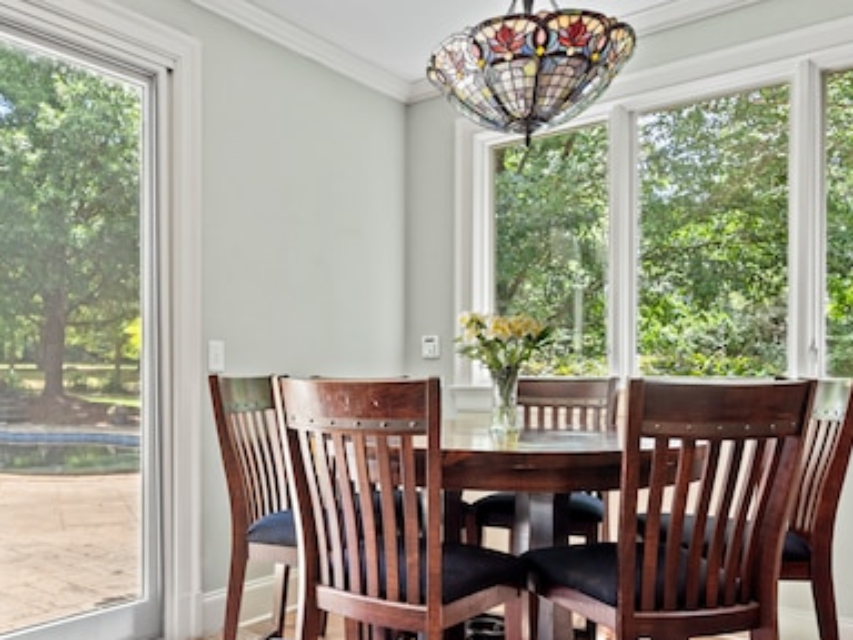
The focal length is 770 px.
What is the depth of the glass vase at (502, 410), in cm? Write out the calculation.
Edges: (504, 367), (504, 445)
Real size: about 24.8 cm
Size in the image = 445 - 367 = 78 px
Depth = focal length * real size / size in the image = 770 * 24.8 / 78 = 244.8 cm
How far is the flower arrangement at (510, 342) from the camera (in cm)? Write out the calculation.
Edges: (456, 340), (552, 342)
Real size: about 29.7 cm
Size in the image = sqrt((552 - 456)^2 + (342 - 340)^2) = 96 px
Depth = focal length * real size / size in the image = 770 * 29.7 / 96 = 238.2 cm
